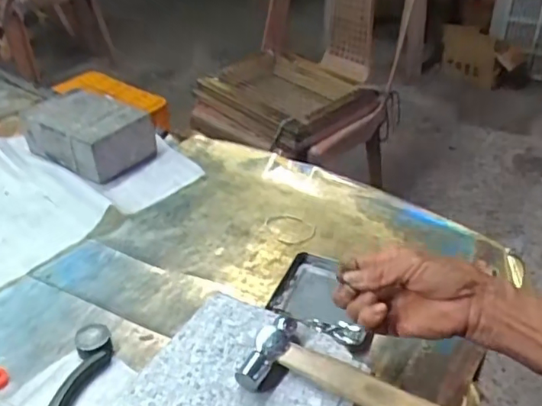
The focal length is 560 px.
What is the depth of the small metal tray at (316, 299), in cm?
54.9
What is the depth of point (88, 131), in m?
0.76
